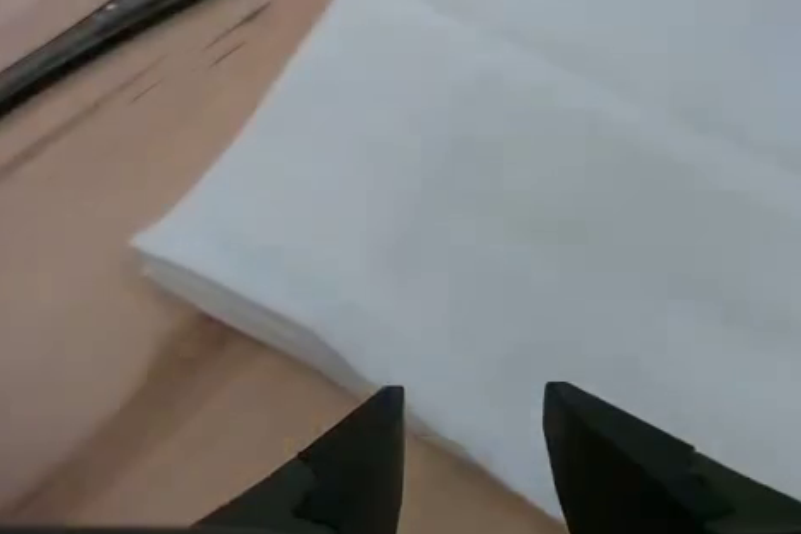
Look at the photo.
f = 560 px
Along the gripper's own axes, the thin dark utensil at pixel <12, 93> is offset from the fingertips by one hundred thirty-seven millimetres left, sixty-one millimetres up and eighty-four millimetres forward.
